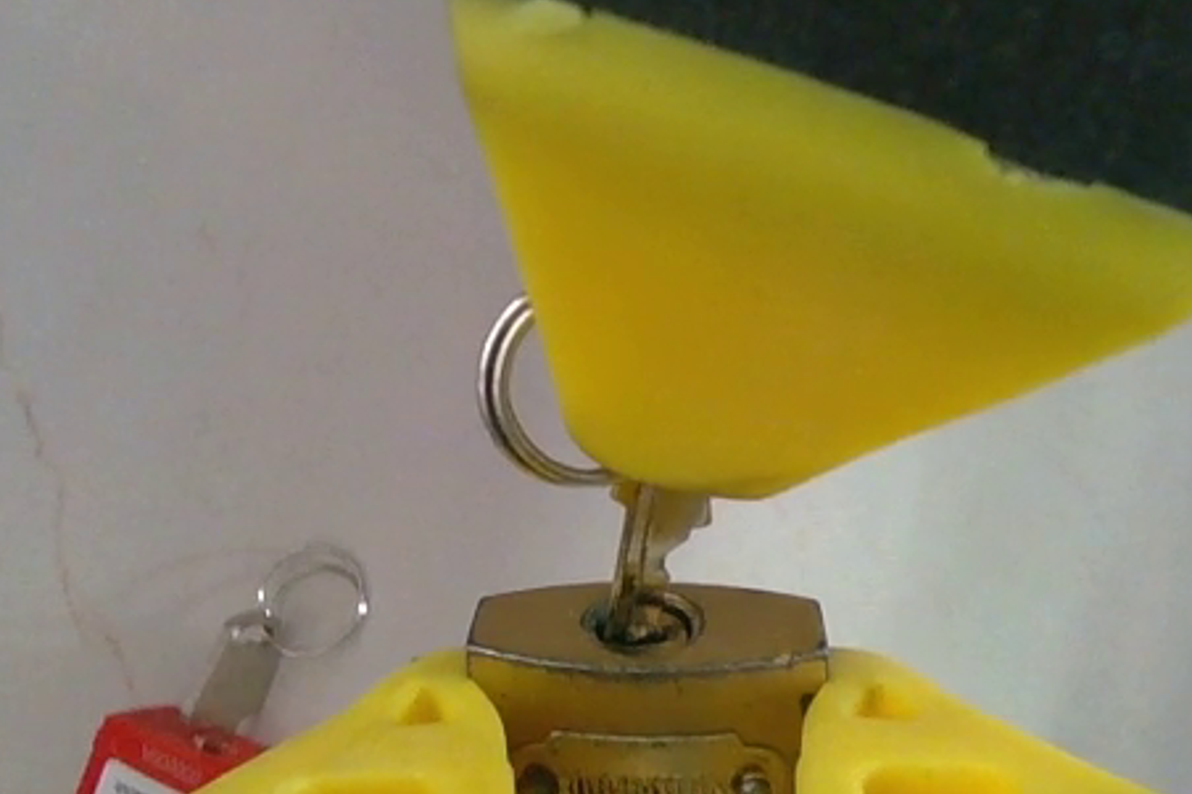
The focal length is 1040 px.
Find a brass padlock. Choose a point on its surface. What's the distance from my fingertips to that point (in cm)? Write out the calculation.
Where the fingertips would meet: at (662, 719), depth ~ 9.4 cm
Brass padlock: at (652, 750), depth ~ 8.1 cm
Ahead = object depth - fingertip depth = 8.1 - 9.4 = -1.3 cm
Right of the fingertips ~ -0.1 cm
Down from the fingertips ~ -0.2 cm
Total distance = sqrt(ahead**2 + right**2 + down**2) = sqrt((-1.3)**2 + (-0.1)**2 + (-0.2)**2) = 1.3 cm
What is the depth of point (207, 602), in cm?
22.2
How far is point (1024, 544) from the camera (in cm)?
18.2
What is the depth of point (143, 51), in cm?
26.7
